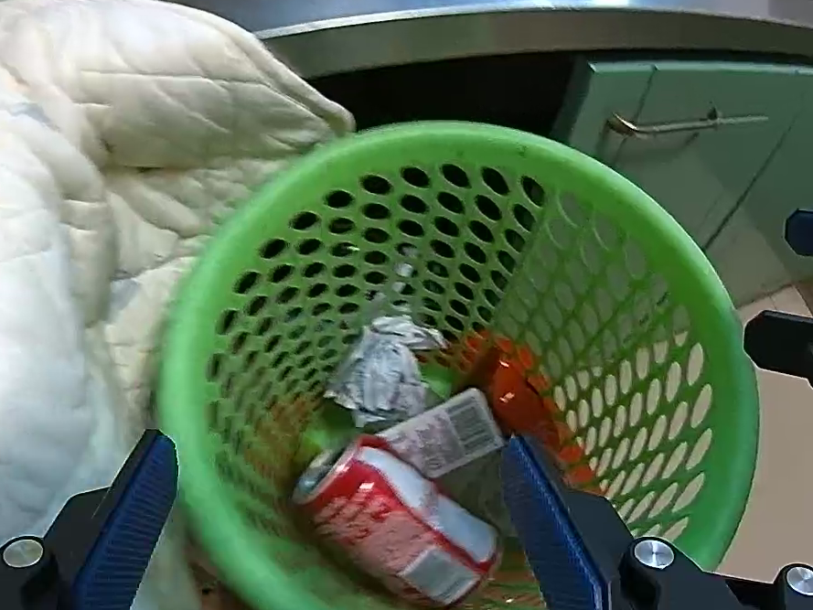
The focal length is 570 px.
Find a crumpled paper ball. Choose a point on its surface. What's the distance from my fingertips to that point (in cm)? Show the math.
Where the fingertips would meet: at (337, 441), depth ≈ 13.1 cm
Crumpled paper ball: at (380, 375), depth ≈ 37.7 cm
Forward = object depth - fingertip depth = 37.7 - 13.1 = 24.6 cm
Right of the fingertips ≈ 2.8 cm
Down from the fingertips ≈ 2.0 cm
Straight-line distance = √(forward² + right² + down²) = √(24.6² + 2.8² + 2.0²) = 24.8 cm
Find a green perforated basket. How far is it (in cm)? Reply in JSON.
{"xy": [636, 214], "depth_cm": 26.9}
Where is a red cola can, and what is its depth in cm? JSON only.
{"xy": [395, 519], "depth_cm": 27.0}
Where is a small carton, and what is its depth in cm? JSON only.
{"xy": [447, 429], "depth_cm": 33.4}
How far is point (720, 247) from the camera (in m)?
0.630
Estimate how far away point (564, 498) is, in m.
0.089
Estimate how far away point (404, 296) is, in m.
0.388
